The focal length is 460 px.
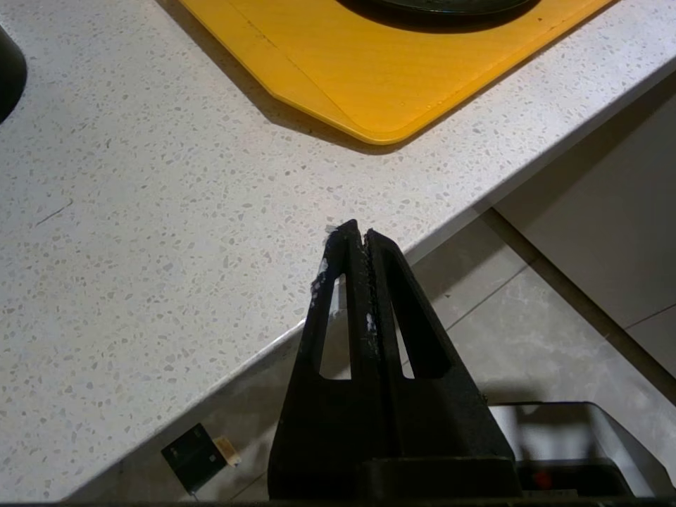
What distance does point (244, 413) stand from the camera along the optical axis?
39.35 inches

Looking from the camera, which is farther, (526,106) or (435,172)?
(526,106)

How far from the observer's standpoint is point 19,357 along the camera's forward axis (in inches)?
9.16

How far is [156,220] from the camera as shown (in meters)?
0.271

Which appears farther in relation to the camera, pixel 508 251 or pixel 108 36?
pixel 508 251

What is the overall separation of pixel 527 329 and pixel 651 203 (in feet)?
1.384

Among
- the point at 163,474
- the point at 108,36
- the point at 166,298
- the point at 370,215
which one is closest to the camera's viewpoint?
the point at 166,298

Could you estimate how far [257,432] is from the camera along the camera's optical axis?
98.5cm

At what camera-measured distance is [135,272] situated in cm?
25.6

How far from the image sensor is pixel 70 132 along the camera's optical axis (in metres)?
0.297

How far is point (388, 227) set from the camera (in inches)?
10.67

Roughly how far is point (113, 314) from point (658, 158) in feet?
2.629

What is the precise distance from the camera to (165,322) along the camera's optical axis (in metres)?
0.244

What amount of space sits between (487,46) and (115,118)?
26.7 centimetres

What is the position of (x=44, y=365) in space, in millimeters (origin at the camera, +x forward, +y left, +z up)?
(231, 153, -58)

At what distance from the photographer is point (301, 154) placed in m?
0.294

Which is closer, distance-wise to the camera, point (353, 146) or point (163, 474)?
point (353, 146)

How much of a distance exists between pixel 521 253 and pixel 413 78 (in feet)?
3.141

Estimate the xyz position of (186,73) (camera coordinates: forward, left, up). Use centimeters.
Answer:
(32.2, 10.8, 12.8)

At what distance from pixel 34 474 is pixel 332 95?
0.274 meters

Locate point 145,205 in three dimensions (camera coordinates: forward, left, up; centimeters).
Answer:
(27.5, 11.8, 2.9)

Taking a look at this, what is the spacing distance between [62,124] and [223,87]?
0.111m

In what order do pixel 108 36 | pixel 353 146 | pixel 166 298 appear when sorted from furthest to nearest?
pixel 108 36, pixel 353 146, pixel 166 298
